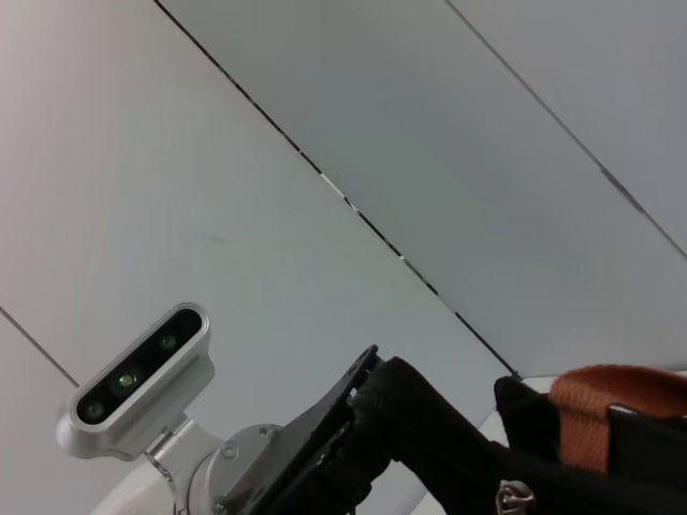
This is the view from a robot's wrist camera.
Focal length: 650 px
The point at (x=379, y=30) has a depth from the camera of 66 centimeters.
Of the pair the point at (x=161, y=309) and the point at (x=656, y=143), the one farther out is the point at (x=161, y=309).
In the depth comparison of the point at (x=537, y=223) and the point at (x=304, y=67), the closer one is the point at (x=537, y=223).
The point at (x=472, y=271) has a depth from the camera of 84 centimeters.
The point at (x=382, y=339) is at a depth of 92 centimeters.
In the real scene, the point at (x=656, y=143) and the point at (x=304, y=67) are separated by 44 centimeters, point to point.
